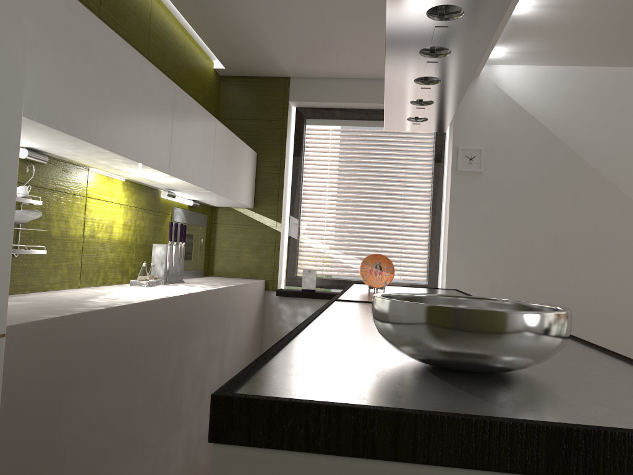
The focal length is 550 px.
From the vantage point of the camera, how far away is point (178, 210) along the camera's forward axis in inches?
140

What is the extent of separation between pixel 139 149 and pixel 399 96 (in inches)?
43.5

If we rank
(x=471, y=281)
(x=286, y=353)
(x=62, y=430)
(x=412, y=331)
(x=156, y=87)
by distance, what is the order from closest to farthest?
1. (x=412, y=331)
2. (x=286, y=353)
3. (x=62, y=430)
4. (x=156, y=87)
5. (x=471, y=281)

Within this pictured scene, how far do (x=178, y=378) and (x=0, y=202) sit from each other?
1.42 metres

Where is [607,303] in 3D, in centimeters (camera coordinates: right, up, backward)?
(203, -46, -383)

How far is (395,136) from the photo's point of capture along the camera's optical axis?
171 inches

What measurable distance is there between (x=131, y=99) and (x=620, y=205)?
3336 millimetres

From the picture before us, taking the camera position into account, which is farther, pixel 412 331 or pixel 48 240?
pixel 48 240

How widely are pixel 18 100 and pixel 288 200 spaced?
3.22 meters

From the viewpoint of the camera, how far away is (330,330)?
122 cm

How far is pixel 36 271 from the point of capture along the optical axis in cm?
215

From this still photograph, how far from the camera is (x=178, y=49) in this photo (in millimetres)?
3459

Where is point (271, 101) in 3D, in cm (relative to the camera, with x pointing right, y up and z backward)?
(-35, 106, -428)

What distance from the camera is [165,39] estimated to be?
3.24m

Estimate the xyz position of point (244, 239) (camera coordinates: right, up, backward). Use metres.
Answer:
(-0.56, -0.02, -4.26)

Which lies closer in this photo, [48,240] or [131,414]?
[131,414]

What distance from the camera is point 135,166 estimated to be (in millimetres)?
2342

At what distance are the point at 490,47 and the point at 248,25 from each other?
4.99 ft

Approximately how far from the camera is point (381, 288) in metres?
2.83

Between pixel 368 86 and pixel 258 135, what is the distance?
933mm

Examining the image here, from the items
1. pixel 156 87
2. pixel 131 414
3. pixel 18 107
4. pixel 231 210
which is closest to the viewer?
pixel 18 107

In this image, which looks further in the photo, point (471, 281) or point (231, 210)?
point (231, 210)

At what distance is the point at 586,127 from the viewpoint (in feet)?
12.8
